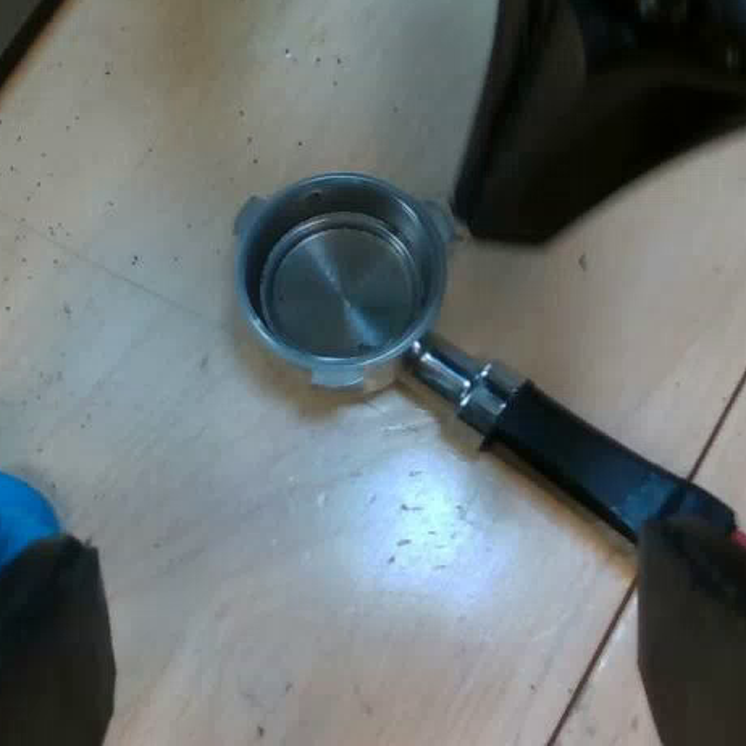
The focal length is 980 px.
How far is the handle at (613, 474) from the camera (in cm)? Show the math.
Real size ≈ 2.1 cm
Edges: (591, 511), (629, 450)
Apparent size = √((629 − 591)² + (511 − 450)²) = 72 px
Depth = focal length × real size ÷ apparent size = 980 × 2.1 ÷ 72 = 28.6 cm
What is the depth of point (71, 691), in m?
0.105
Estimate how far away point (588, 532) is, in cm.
29.6
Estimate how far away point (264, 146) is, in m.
0.318
